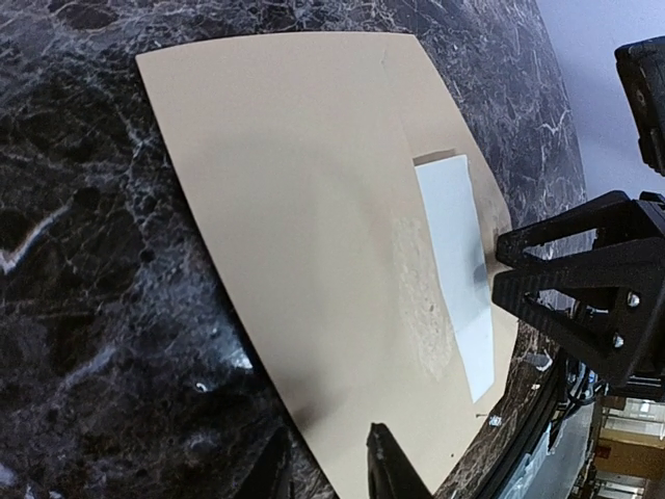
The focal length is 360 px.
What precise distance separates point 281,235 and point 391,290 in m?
0.051

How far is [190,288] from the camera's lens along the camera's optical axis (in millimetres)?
88

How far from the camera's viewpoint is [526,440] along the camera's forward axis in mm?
258

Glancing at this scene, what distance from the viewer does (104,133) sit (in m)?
0.073

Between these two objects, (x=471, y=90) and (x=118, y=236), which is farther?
(x=471, y=90)

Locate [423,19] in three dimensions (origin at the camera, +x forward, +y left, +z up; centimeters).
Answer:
(15.9, -5.4, 12.5)

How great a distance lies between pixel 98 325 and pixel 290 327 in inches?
2.15

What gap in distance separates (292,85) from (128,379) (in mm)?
98

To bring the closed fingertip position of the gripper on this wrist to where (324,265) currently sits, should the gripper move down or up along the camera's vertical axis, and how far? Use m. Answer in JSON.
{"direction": "up", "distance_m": 0.049}

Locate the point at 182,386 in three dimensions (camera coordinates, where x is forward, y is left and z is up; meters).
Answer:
(0.085, 0.037, -0.036)

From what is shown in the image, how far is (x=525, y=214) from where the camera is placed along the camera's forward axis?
9.14 inches

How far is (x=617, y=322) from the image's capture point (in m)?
0.112

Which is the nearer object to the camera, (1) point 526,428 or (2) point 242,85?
(2) point 242,85

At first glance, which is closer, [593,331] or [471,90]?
[593,331]

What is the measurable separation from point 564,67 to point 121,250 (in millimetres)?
622

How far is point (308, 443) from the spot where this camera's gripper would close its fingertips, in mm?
19

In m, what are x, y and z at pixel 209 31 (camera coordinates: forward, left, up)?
(0.089, 0.034, 0.065)

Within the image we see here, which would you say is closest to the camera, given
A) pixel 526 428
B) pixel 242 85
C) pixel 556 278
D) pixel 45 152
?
pixel 45 152

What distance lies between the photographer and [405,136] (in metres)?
0.140

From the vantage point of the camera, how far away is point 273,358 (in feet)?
0.331

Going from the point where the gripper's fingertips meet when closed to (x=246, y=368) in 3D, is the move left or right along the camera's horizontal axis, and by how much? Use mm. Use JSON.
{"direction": "left", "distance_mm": 24}

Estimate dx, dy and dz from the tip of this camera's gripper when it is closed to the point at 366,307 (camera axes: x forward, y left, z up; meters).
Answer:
(0.031, -0.012, 0.034)

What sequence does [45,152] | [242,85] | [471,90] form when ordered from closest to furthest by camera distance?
[45,152], [242,85], [471,90]

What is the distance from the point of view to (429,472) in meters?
0.155

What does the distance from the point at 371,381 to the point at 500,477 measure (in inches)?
8.41

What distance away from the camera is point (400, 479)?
0.207 ft

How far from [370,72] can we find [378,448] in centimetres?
13.0
